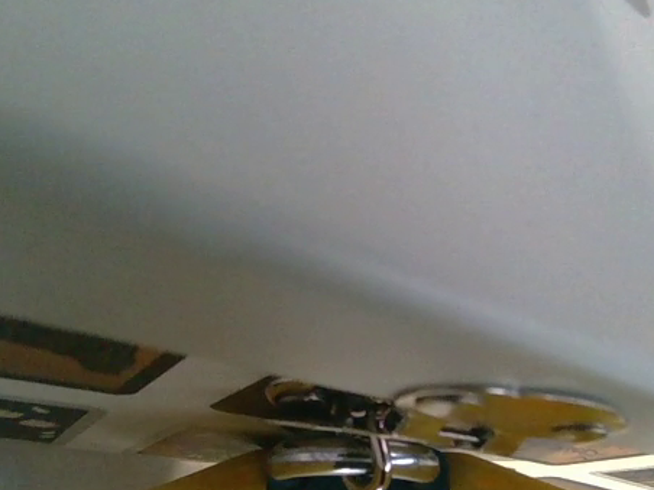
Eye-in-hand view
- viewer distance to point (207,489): 7.6 cm
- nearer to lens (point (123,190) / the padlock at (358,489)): point (123,190)
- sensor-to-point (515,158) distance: 4.9 cm
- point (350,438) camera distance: 7.7 cm
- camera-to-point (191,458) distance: 9.8 cm
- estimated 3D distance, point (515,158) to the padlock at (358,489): 5.0 cm
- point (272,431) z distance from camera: 7.9 cm
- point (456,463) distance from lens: 8.2 cm
